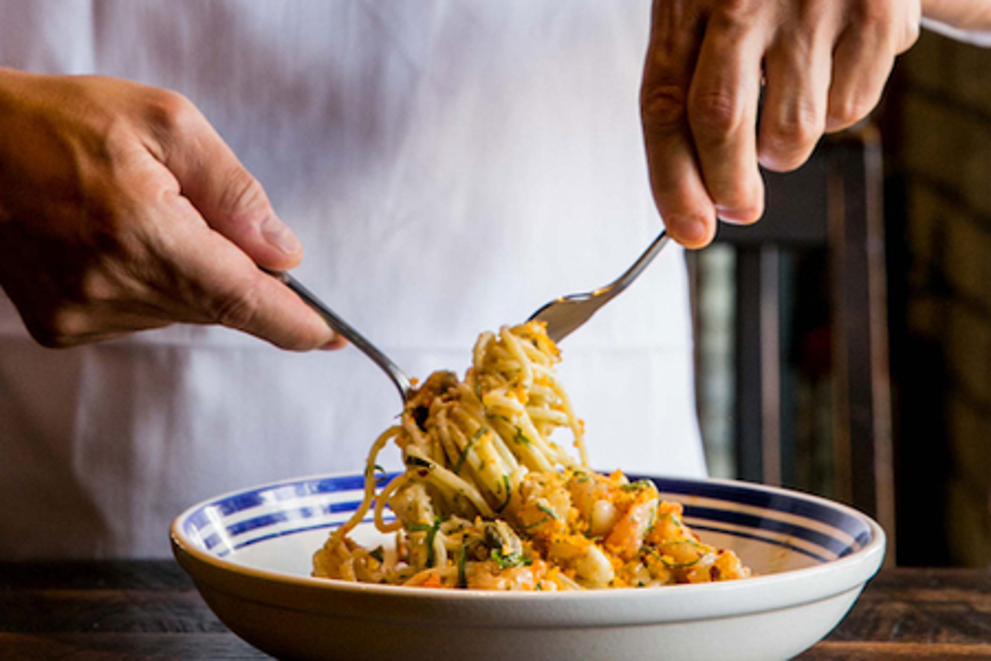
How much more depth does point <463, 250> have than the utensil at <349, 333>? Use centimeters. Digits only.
15.7

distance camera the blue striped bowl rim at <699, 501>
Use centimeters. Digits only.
52.6

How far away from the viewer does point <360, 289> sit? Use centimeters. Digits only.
65.5

